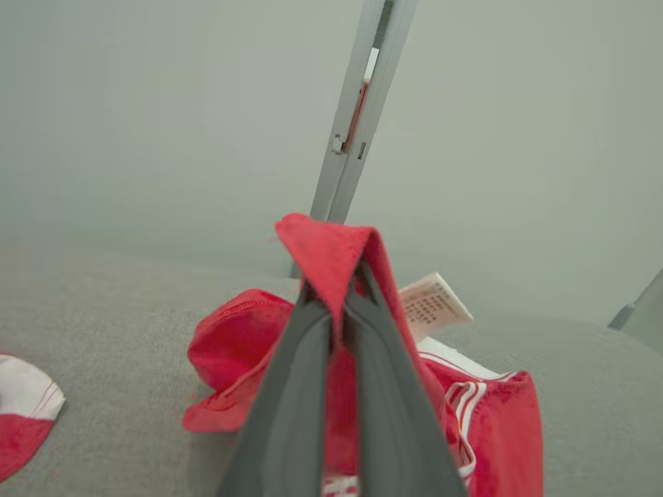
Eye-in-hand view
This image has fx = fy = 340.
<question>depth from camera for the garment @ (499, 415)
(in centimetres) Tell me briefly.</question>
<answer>I'd say 24.5 cm.</answer>
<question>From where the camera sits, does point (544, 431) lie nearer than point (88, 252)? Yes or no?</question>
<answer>Yes.</answer>
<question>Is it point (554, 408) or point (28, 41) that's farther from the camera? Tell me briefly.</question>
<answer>Point (28, 41), it's more distant.</answer>
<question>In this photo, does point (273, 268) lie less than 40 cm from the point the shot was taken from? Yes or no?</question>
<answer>No.</answer>
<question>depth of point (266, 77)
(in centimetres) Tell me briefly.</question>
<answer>It's about 54.6 cm away.</answer>
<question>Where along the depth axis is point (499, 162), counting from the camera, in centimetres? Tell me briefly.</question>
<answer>That's 69.2 cm.</answer>
